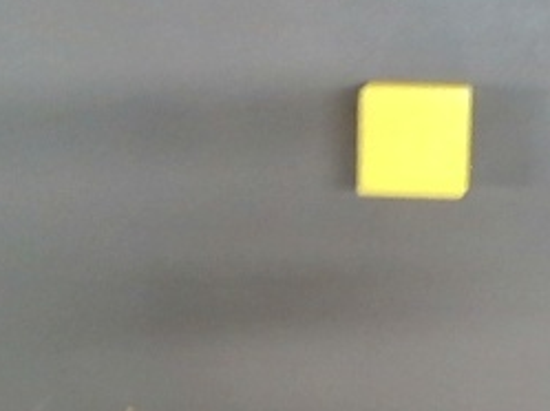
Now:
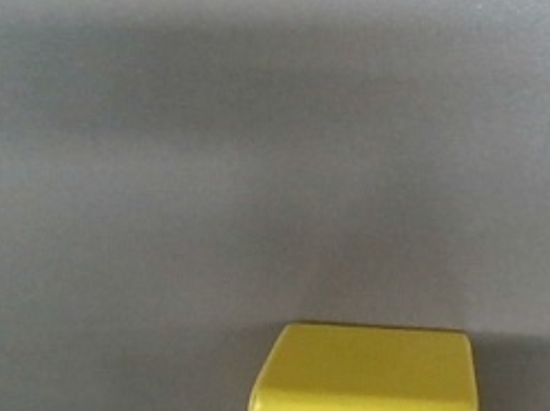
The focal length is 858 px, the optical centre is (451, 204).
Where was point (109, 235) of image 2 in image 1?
[283, 32]
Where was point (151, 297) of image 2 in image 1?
[304, 66]
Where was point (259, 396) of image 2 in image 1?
[371, 86]
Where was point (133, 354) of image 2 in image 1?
[295, 98]
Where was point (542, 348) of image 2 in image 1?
[512, 88]
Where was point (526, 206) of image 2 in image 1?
[500, 10]
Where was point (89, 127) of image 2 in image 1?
out of view
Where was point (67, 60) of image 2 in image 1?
out of view
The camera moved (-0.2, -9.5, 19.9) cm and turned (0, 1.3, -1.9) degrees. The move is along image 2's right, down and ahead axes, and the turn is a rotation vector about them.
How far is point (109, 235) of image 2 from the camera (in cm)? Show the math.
Match in image 1: (283, 32)
Lens distortion: small
Without the rotation = (283, 32) rotated by (0, -1.3, 1.9) degrees = (269, 25)
Parallax in y = 25 − 235 = -210 px
Pixels from centre = 25 − 204 = -179 px
Depth = (focal length × move down − pixels from centre × move ahead) / parallax = (858 × (-9.5) − (-179) × 19.9) / (-210) = (-8151 − (-3562.1)) / (-210) = -4588.9 / (-210) = 21.9 cm
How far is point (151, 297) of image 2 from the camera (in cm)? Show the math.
Match in image 1: (304, 66)
Lens distortion: small
Without the rotation = (304, 66) rotated by (0, -1.3, 1.9) degrees = (289, 60)
Parallax in y = 60 − 297 = -237 px
Pixels from centre = 60 − 204 = -144 px
Depth = (focal length × move down − pixels from centre × move ahead) / parallax = (858 × (-9.5) − (-144) × 19.9) / (-237) = (-8151 − (-2865.6)) / (-237) = -5285.4 / (-237) = 22.3 cm
